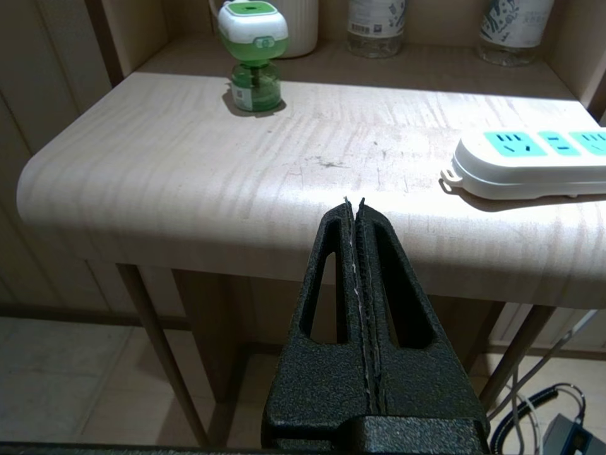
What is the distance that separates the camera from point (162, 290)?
1.024 metres

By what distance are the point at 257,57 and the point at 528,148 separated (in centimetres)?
21.9

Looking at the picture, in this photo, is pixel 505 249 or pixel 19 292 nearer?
pixel 505 249

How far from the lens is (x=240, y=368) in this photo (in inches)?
41.95

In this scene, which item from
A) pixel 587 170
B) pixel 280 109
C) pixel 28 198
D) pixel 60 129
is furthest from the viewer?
pixel 60 129

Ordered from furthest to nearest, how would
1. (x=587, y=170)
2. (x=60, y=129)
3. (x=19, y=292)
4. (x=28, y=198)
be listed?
(x=19, y=292) → (x=60, y=129) → (x=28, y=198) → (x=587, y=170)

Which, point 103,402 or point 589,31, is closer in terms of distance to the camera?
point 589,31

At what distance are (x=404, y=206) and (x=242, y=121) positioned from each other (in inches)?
6.81

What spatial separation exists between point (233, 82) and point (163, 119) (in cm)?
7.1

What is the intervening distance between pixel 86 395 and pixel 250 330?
0.413 metres

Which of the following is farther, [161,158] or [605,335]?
[605,335]

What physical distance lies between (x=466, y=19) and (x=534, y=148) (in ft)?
1.031

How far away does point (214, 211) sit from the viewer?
11.68 inches

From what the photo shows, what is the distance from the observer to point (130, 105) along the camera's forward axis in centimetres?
39.8

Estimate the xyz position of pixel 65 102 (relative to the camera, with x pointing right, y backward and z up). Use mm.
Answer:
(-421, -744, 222)

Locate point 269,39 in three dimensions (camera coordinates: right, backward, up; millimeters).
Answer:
(-27, -331, 150)

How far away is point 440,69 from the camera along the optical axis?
0.461 metres

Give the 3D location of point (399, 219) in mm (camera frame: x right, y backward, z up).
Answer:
(66, -276, 5)

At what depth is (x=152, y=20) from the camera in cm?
49.9

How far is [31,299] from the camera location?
1.144 metres

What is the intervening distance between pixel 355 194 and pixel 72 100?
664 millimetres

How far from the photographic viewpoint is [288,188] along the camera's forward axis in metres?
0.298

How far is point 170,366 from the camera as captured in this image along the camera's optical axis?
59.7 cm
